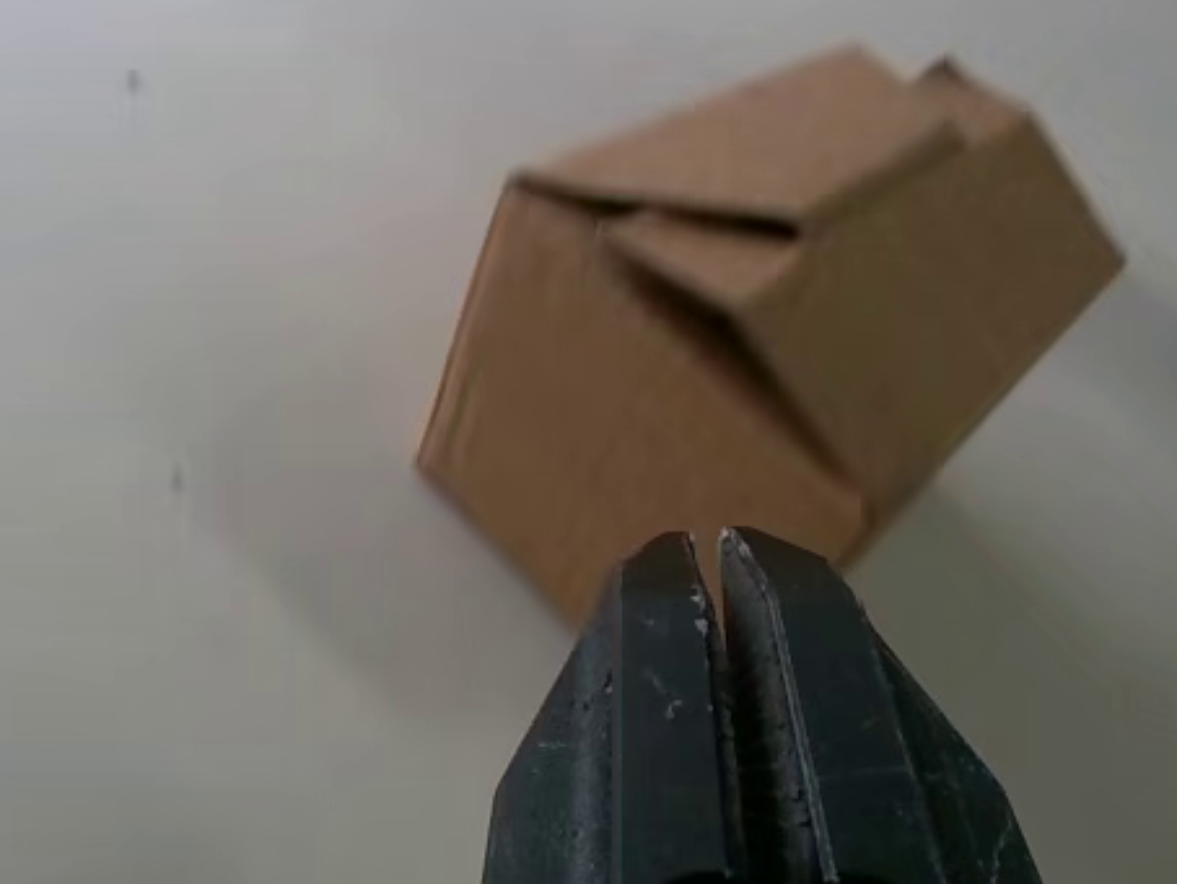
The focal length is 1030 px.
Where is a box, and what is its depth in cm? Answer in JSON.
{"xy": [747, 309], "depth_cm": 13.4}
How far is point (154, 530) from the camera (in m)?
0.161
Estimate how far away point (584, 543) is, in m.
0.164
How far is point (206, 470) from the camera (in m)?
0.170
